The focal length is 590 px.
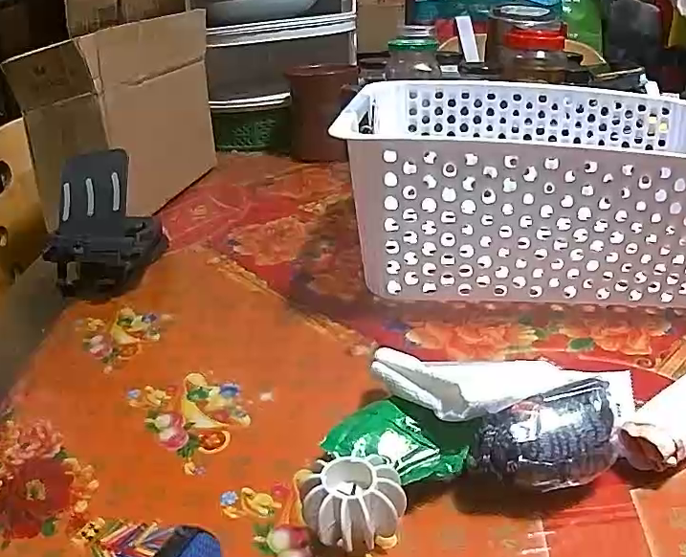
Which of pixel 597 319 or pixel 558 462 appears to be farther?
pixel 597 319

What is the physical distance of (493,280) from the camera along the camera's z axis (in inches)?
14.49

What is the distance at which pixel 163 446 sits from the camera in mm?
302

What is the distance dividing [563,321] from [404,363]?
14.4cm

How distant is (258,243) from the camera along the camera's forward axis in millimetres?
514

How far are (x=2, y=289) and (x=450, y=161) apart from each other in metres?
0.605

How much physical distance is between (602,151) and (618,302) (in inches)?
4.53

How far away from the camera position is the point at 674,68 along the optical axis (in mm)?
1179

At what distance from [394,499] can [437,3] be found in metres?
1.199

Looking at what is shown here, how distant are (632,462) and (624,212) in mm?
155

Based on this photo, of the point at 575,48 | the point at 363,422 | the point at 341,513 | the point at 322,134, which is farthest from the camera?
the point at 575,48

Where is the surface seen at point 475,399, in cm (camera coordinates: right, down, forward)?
(5.7, 5.3, 25.0)

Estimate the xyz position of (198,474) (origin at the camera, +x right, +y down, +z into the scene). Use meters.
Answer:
(-0.077, 0.096, 0.283)

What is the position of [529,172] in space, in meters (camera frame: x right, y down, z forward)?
(0.105, -0.063, 0.324)

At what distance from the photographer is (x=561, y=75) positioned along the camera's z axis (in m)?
0.765

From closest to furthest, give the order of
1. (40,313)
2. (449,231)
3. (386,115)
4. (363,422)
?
(363,422), (449,231), (40,313), (386,115)

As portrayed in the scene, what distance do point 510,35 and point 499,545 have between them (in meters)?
0.721

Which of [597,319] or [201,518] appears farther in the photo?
[597,319]

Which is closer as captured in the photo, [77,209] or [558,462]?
[558,462]

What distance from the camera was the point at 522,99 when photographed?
0.493 metres

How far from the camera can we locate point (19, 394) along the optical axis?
35.5 centimetres

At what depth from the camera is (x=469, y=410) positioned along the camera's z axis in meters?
0.249

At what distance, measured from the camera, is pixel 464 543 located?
23.1 centimetres
